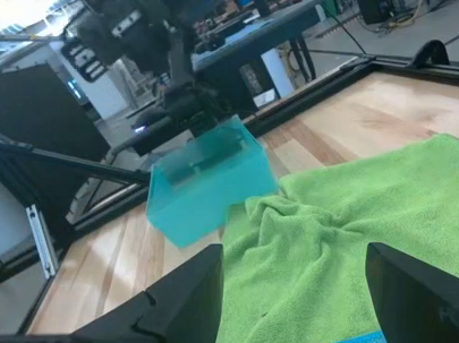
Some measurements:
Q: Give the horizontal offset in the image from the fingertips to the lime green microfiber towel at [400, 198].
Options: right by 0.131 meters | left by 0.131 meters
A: right by 0.131 meters
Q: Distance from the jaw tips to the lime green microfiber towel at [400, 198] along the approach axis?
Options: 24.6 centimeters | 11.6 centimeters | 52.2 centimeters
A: 24.6 centimeters
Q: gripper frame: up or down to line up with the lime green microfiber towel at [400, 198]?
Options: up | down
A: down
